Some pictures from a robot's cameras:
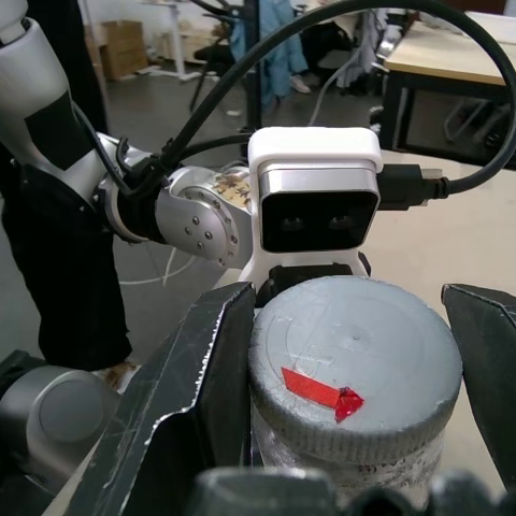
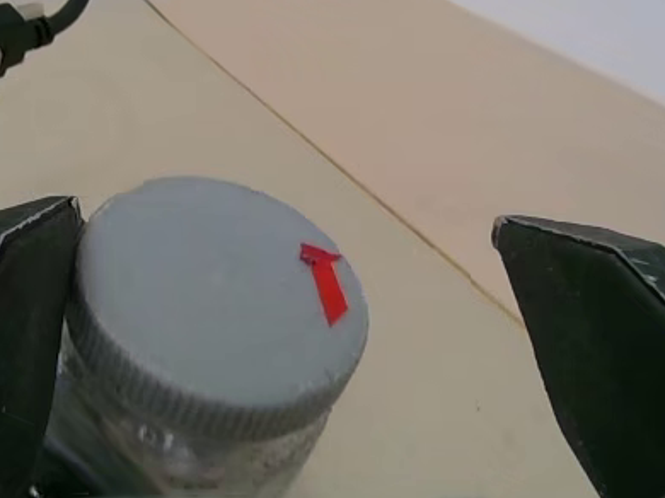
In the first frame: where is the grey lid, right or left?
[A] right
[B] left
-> A
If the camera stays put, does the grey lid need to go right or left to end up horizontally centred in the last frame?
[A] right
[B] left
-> A
